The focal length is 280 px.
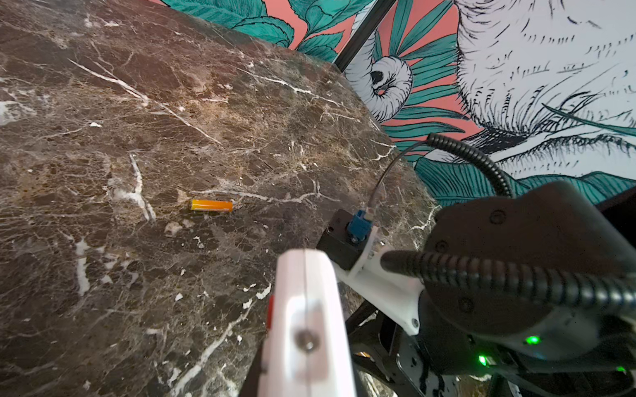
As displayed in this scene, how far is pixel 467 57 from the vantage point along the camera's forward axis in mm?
683

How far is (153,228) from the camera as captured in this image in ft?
0.774

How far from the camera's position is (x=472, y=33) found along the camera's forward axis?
0.670 meters

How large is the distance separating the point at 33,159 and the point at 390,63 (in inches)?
31.54

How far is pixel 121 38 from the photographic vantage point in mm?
336

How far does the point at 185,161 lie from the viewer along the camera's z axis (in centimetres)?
29.5

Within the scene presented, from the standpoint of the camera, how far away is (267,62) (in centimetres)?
54.9

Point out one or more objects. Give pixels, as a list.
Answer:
- remote (309, 363)

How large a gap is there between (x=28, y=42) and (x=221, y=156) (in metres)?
0.208

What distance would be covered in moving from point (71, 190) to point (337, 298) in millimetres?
248

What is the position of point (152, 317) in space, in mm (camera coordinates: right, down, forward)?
(-124, 83, 201)

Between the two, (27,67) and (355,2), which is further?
(355,2)

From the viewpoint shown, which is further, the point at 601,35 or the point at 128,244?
the point at 601,35

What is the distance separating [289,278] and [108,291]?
7.54 inches

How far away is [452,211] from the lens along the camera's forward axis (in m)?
0.144

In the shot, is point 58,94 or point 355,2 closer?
point 58,94

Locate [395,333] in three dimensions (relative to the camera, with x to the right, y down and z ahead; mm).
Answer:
(54, 91, 206)

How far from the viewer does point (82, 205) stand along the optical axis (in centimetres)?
21.0
